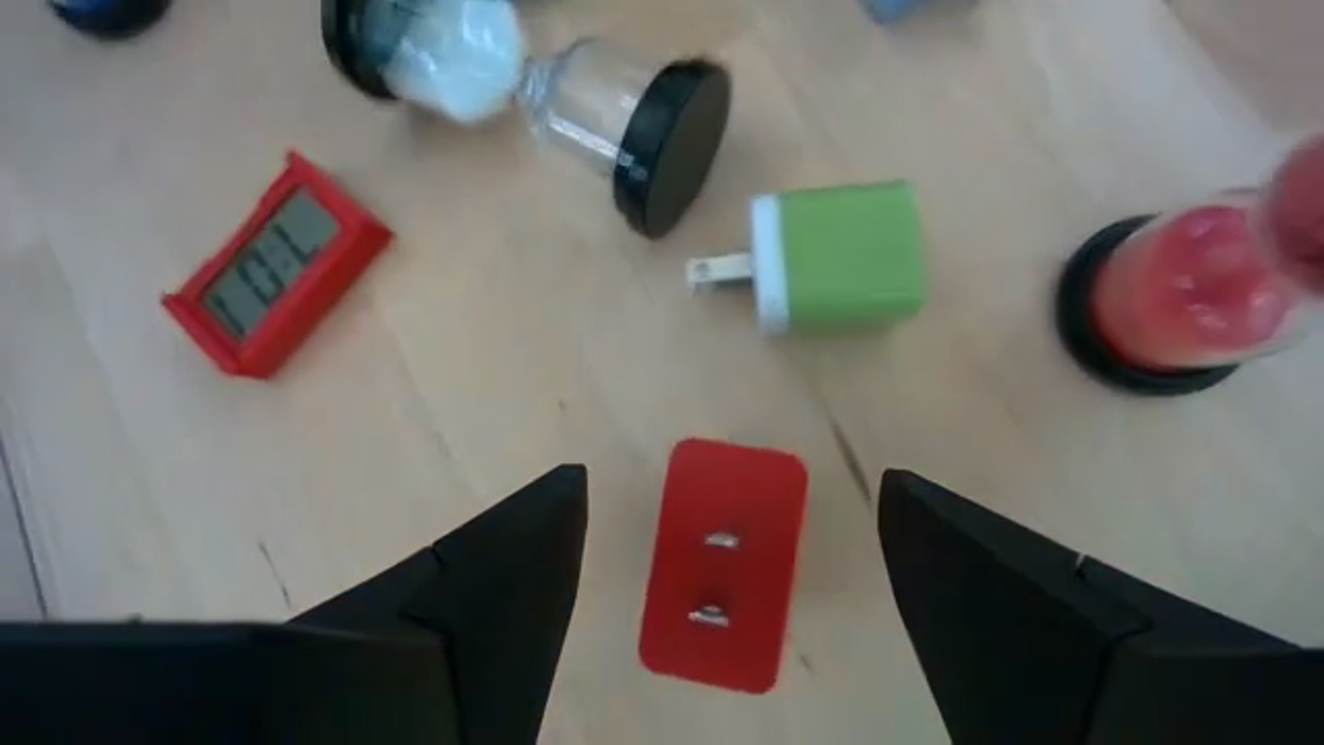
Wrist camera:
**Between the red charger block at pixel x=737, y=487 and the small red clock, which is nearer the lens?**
It looks like the red charger block is nearer.

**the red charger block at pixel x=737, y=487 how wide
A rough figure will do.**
About 1 inch.

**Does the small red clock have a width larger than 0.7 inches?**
Yes.

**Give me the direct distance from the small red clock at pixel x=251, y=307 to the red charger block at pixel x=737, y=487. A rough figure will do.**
Close to 6 inches.

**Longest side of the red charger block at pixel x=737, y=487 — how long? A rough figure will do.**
Roughly 2 inches.

